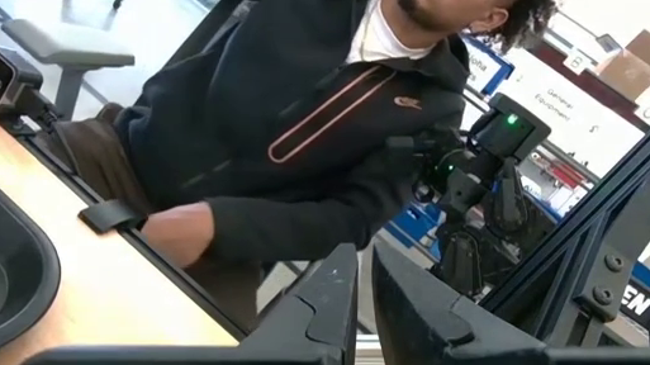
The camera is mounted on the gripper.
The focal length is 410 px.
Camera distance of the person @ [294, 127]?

around 19.5 in

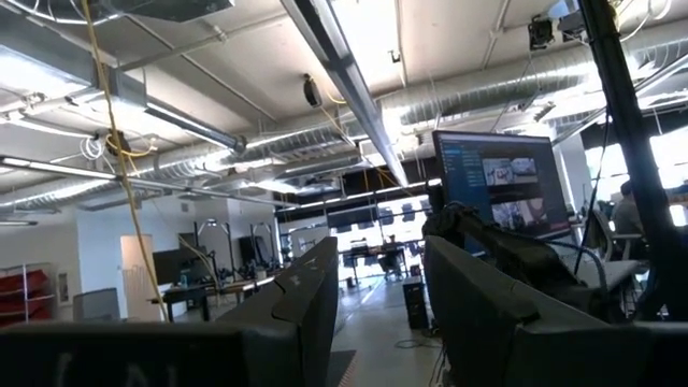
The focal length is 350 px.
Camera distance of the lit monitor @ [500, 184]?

around 44.9 in

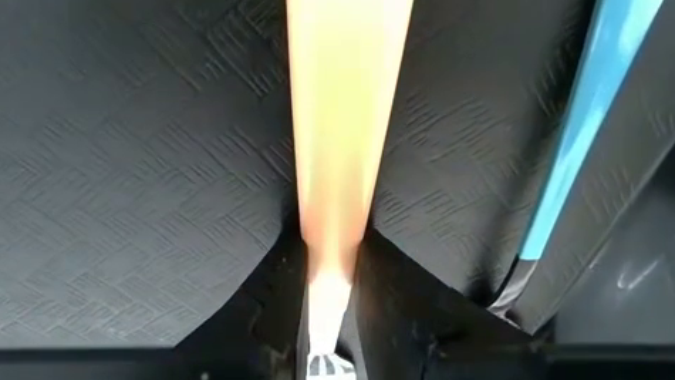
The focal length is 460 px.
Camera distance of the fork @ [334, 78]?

around 2.8 in

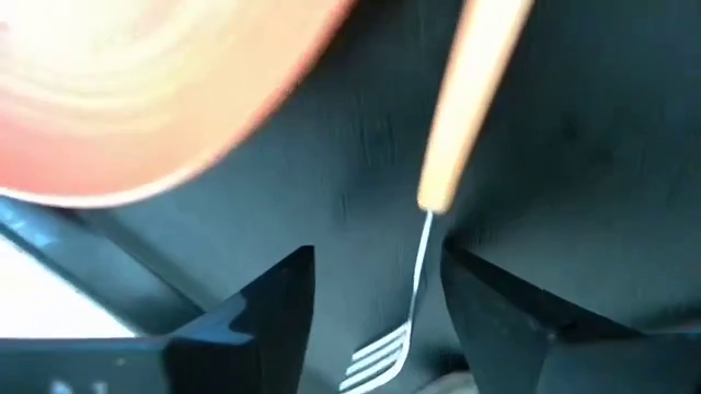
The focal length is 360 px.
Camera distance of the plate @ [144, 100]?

around 4.2 in

